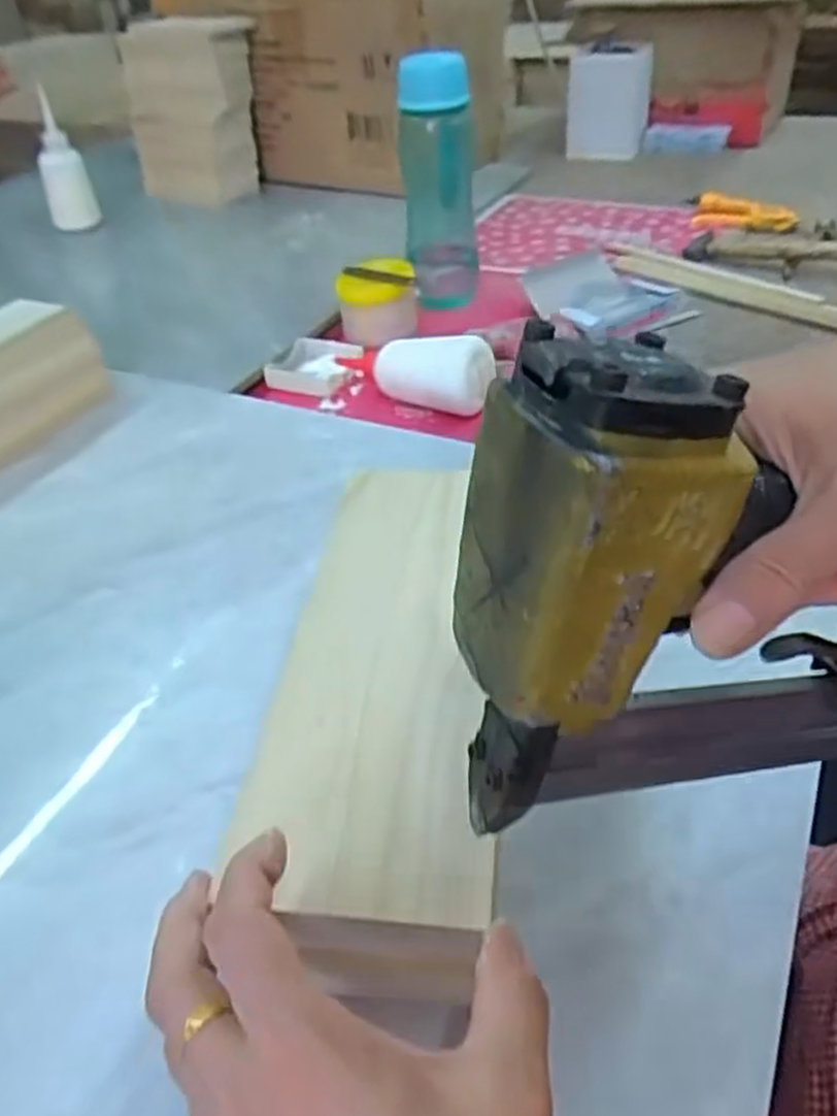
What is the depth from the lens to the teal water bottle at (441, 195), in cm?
83.7
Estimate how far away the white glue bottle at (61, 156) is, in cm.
108.1
